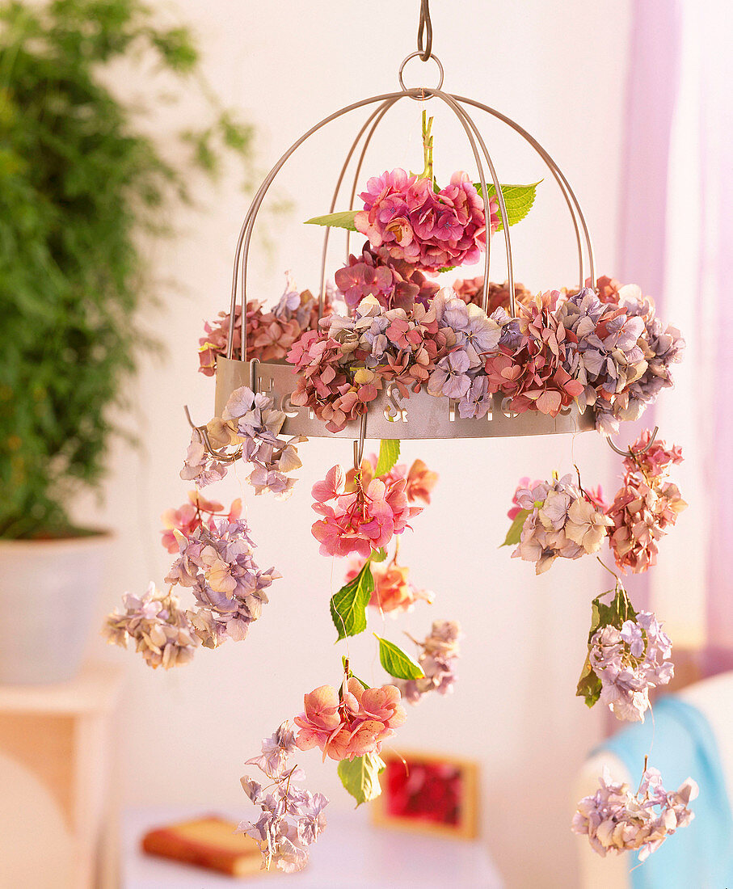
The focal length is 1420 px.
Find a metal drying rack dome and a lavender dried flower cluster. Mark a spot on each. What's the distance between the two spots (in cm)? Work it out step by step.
Metal drying rack dome: at (392, 402), depth ~ 114.6 cm
Lavender dried flower cluster: at (283, 805), depth ~ 116.2 cm
Gap in the image plane ~ 34.1 cm
Depth gap = 116.2 - 114.6 = 1.6 cm
Total distance = sqrt(gap in the image plane**2 + depth gap**2) = sqrt(34.1**2 + 1.6**2) = 34.1 cm
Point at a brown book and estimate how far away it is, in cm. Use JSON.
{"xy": [206, 845], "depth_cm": 240.7}
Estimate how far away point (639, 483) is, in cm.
127.2
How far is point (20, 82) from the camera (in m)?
2.44
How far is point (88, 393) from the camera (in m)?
2.48
